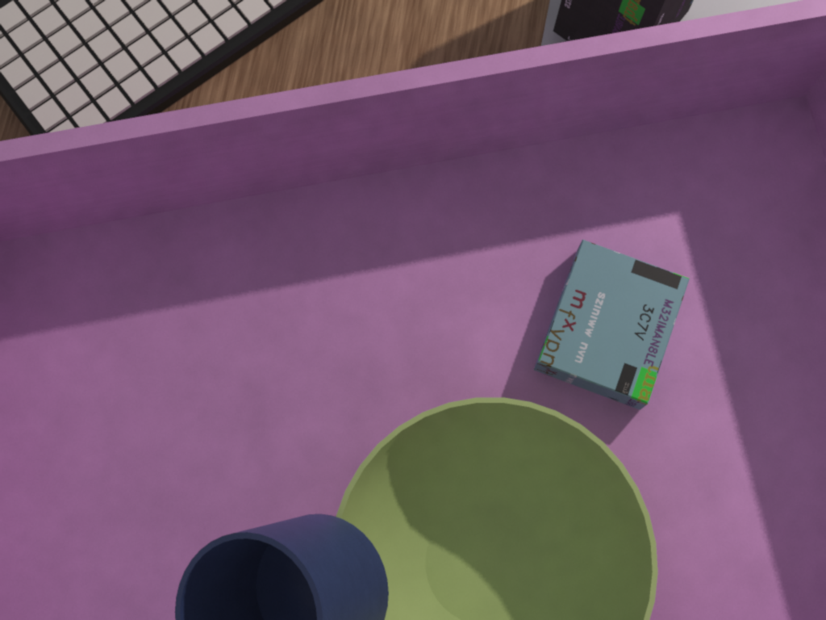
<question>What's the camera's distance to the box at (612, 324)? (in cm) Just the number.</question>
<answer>68.6</answer>
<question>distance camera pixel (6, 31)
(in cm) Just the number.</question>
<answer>74.7</answer>
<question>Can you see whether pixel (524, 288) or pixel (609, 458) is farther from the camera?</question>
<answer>pixel (524, 288)</answer>
